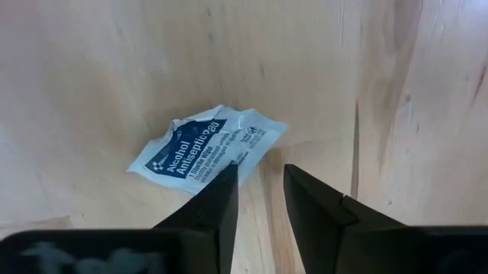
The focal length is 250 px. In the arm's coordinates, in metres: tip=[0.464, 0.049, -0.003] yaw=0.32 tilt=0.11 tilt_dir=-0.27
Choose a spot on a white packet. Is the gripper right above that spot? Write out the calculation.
White packet: at (224, 136)
Going straight down, the gripper lands at: (265, 171)
Offset right in the image ≈ -0.019 m
Offset up in the image ≈ 0.020 m
Image right, in the arm's axes = (cos(yaw), sin(yaw)) = (cos(0.32), sin(0.32)) = (0.949, 0.315)
Image up, in the arm's axes = (-sin(yaw), cos(yaw)) = (-0.315, 0.949)
Move = offset right × image right + offset up × image up = -0.019 × (0.949, 0.315) + 0.020 × (-0.315, 0.949) = (-0.024, 0.013) m
New position = tip + move = (0.464, 0.049) + (-0.024, 0.013) = (0.440, 0.062) m
Length of the move = √((-0.024)² + 0.013²) = 0.027 m
Lined up (within 0.02 m)? 0.027 ≥ 0.02, so no
